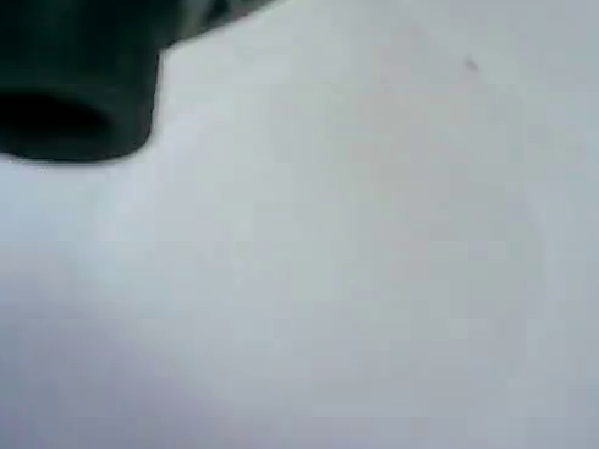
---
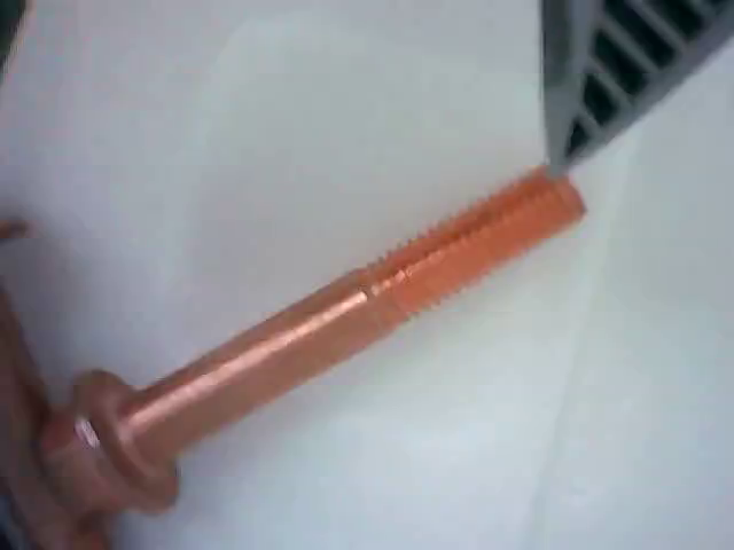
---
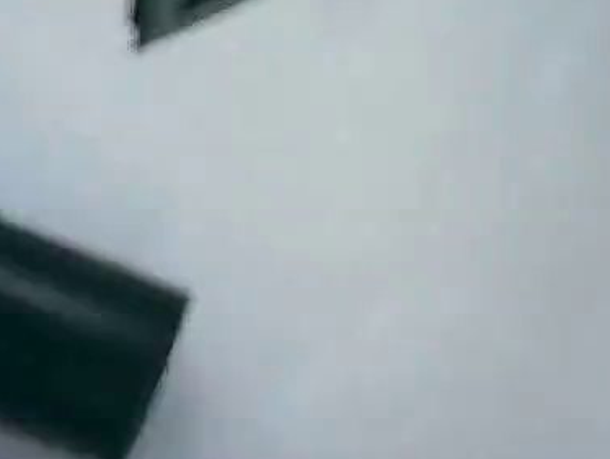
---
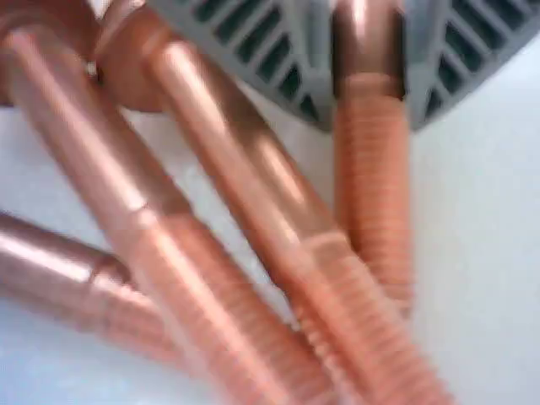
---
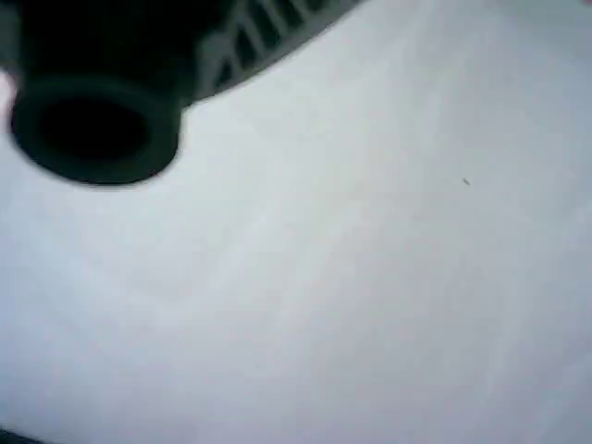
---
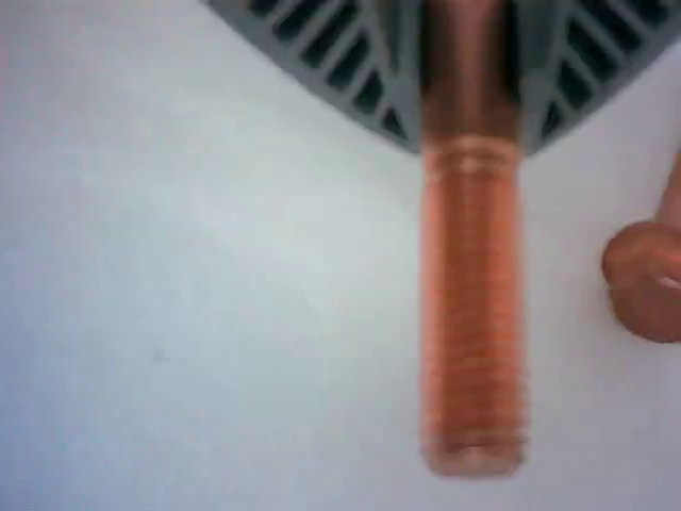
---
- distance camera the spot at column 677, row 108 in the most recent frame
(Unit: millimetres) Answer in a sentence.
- The spot at column 677, row 108 in the most recent frame sits 121 millimeters from the camera.
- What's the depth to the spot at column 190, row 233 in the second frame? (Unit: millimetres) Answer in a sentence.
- The camera is separated from the spot at column 190, row 233 in the second frame by 157 millimeters.
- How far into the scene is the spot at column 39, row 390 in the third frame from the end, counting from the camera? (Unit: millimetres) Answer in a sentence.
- The scene depth at the spot at column 39, row 390 in the third frame from the end is 157 millimeters.
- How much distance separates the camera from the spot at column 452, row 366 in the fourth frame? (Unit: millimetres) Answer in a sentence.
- Along the camera's viewing axis, the spot at column 452, row 366 in the fourth frame is 157 millimeters out.
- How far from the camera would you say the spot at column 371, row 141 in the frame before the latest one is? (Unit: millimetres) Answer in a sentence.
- From where the picture was taken, the spot at column 371, row 141 in the frame before the latest one is about 238 millimeters away.
